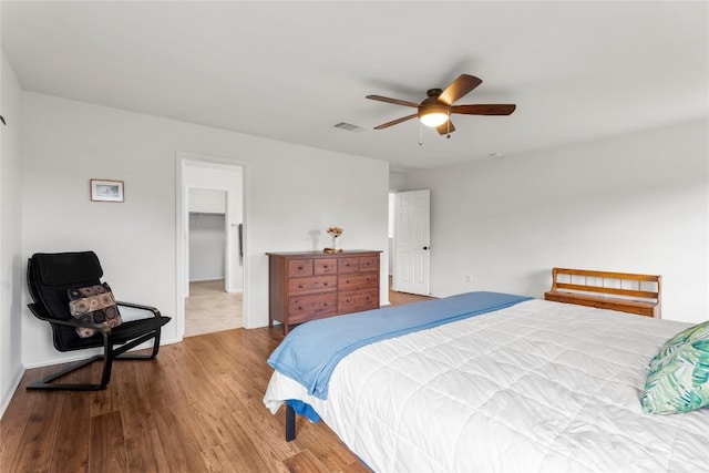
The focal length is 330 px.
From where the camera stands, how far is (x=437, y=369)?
1401mm

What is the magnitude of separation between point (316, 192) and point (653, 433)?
4369 millimetres

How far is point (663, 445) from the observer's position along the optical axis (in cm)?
91

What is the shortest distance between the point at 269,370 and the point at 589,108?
3925 millimetres

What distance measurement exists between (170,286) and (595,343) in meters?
3.82

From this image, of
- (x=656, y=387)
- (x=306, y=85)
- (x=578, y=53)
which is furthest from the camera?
(x=306, y=85)

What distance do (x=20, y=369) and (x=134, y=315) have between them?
90 centimetres

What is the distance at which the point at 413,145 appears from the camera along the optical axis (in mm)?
4641

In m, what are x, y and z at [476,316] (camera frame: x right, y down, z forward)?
(0.85, 0.55, 2.31)

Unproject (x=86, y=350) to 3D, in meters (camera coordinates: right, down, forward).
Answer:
(-2.57, 1.10, 3.19)

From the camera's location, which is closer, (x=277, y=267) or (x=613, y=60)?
(x=613, y=60)

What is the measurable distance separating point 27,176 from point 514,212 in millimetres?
5894

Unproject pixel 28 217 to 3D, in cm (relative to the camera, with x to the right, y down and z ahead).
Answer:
(-288, -17, 292)

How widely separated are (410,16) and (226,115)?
91.7 inches

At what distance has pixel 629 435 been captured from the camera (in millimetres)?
959

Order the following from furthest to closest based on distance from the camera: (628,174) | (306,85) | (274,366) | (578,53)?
(628,174)
(306,85)
(578,53)
(274,366)

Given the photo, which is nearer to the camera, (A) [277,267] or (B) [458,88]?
(B) [458,88]

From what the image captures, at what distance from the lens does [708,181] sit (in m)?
3.62

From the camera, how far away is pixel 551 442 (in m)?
0.94

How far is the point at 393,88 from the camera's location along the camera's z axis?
2.77 metres

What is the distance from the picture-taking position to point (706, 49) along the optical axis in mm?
2182

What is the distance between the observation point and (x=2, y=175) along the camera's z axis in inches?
90.3

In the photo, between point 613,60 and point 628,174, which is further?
point 628,174
